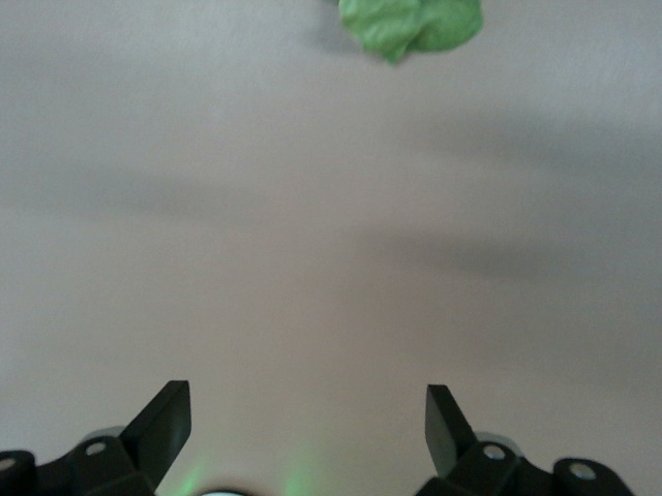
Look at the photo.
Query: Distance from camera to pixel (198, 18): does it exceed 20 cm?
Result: yes
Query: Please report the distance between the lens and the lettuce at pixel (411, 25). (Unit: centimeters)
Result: Close to 28.4 cm.
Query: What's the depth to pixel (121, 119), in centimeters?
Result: Roughly 36.2 cm from the viewpoint.
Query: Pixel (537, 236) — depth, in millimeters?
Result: Looks like 370 mm.
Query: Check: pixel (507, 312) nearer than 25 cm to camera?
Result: no
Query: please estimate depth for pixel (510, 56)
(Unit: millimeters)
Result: Looks like 313 mm.
